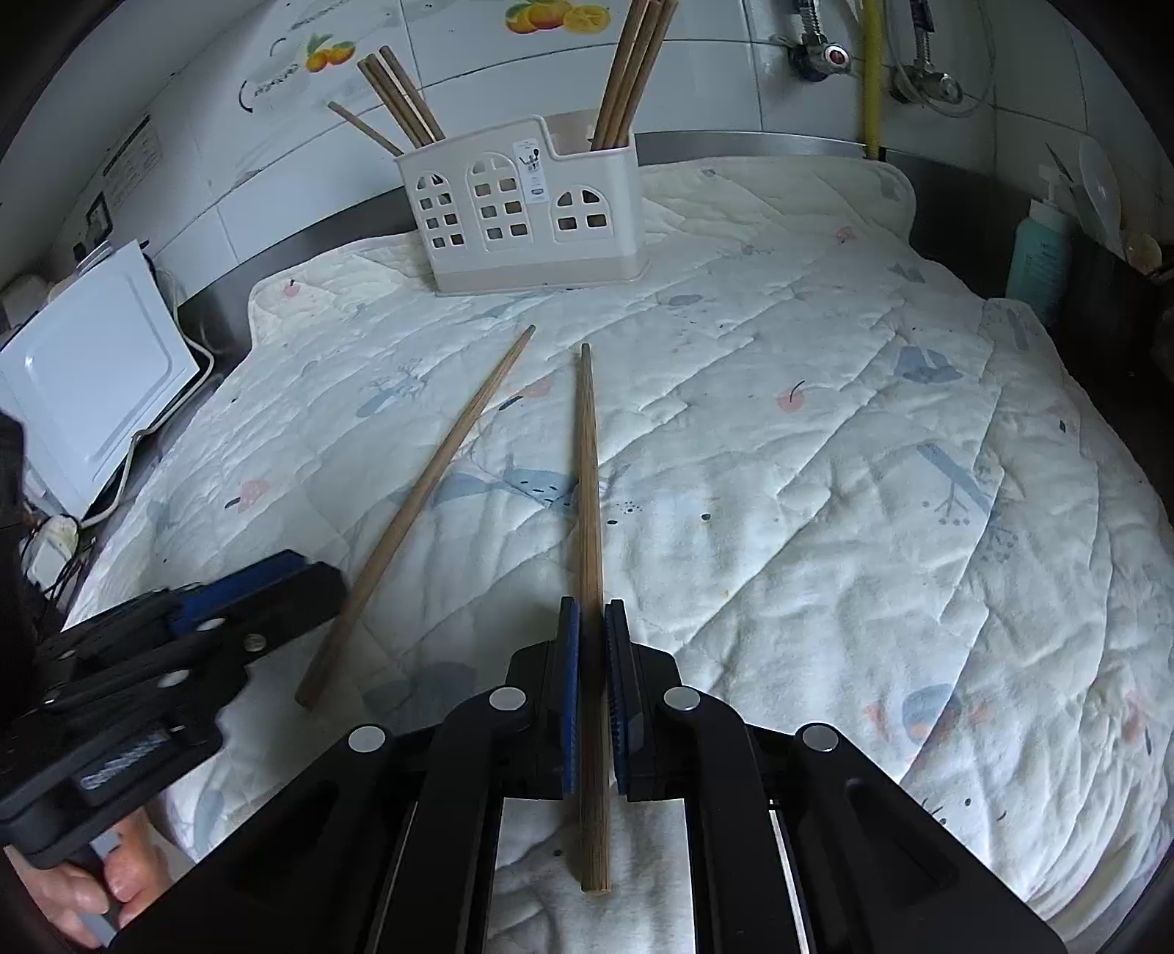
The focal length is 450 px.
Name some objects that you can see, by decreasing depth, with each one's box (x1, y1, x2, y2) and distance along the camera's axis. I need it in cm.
1. white plastic basket: [397, 110, 646, 294], 28.2 cm
2. white quilted mat: [74, 158, 1174, 952], 14.5 cm

